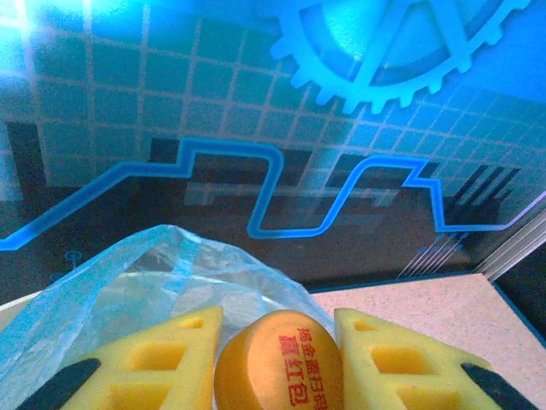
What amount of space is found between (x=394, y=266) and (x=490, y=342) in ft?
0.774

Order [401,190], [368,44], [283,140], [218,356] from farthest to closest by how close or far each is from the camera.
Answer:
[401,190]
[283,140]
[368,44]
[218,356]

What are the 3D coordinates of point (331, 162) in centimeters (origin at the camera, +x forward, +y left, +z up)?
(40.3, -7.1, 5.1)

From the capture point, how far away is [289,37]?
0.280 m

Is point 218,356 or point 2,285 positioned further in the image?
point 2,285

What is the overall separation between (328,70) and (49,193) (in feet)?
0.947

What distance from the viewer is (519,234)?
0.733 m

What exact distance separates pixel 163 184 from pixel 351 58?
0.225m

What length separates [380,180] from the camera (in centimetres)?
45.8

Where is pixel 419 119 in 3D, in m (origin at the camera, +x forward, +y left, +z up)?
(0.396, -0.176, 0.102)

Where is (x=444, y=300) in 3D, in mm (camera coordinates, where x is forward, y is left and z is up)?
(699, -365, -203)

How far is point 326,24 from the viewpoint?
28.1 centimetres

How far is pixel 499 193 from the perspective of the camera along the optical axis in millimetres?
589

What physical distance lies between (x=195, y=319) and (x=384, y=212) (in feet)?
1.562

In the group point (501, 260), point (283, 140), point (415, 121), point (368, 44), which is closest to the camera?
point (368, 44)

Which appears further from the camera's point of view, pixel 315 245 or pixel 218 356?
pixel 315 245

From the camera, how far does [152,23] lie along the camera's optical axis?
0.240 m

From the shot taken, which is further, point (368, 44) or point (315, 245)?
point (315, 245)

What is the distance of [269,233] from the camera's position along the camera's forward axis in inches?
18.24

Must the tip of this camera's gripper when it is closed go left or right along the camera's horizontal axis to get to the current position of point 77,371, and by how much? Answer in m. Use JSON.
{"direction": "left", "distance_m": 0.037}

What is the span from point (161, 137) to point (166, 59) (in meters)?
0.072

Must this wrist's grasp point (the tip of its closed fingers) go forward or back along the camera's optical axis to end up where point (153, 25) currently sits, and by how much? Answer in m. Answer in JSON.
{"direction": "forward", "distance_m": 0.149}

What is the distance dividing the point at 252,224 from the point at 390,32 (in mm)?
264

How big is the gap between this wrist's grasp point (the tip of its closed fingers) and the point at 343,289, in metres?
0.570

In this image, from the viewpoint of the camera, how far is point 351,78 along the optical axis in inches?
12.89

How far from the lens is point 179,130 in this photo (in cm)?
30.9

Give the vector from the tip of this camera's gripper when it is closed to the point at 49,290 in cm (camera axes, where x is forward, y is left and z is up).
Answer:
(5.2, 10.0, -0.4)
